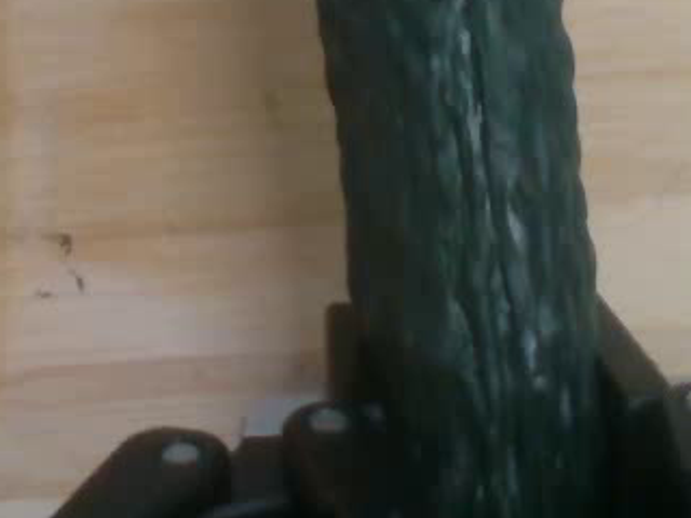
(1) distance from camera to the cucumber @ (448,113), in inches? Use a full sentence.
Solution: The camera sees the cucumber @ (448,113) at a depth of 6.2 in.
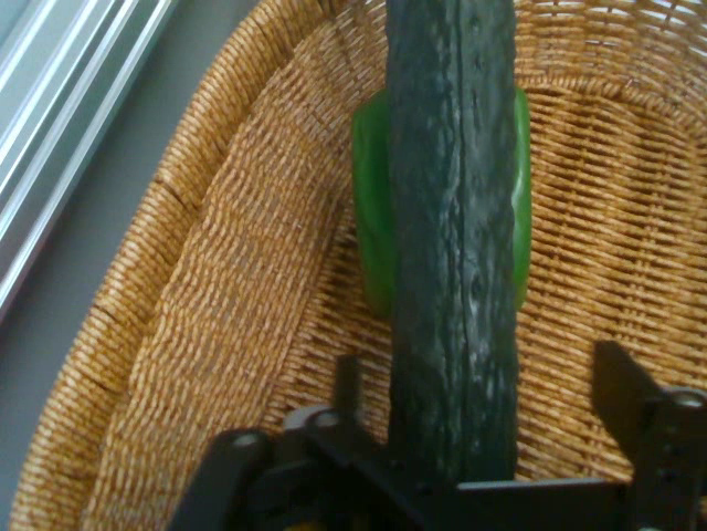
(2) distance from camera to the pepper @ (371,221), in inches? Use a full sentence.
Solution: The camera sees the pepper @ (371,221) at a depth of 8.7 in.
